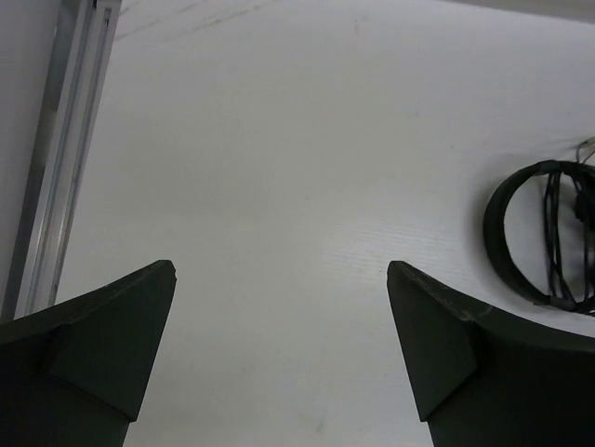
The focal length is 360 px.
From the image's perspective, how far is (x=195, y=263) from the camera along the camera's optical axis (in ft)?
1.271

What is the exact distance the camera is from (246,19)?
44.8 centimetres

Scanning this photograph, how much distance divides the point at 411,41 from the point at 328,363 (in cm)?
40.7

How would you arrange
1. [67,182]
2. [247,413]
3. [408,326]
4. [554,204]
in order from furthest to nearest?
[554,204], [67,182], [247,413], [408,326]

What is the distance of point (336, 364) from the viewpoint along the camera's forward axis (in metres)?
0.381

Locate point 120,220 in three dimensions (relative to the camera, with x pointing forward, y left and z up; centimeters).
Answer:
(38.8, 19.3, 0.9)

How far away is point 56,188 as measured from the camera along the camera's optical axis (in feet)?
1.314

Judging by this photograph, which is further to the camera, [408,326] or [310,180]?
[310,180]

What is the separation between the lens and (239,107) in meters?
0.425

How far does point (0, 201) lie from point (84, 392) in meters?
0.424

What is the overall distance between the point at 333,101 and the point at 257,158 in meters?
0.117

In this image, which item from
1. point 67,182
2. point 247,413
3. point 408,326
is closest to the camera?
point 408,326

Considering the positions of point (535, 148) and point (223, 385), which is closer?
point (223, 385)

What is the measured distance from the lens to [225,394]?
36.6cm

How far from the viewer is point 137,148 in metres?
0.405

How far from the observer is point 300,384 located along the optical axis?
374mm

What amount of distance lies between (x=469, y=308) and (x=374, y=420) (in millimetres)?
338

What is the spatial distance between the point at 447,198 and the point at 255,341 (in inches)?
10.74

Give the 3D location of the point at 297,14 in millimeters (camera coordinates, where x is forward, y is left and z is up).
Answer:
(456, 4, 270)

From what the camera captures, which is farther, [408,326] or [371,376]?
[371,376]

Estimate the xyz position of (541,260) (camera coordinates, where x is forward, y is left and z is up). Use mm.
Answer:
(424, -285, -37)

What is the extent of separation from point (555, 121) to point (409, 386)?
379 mm

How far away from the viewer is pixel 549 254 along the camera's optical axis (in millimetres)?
425
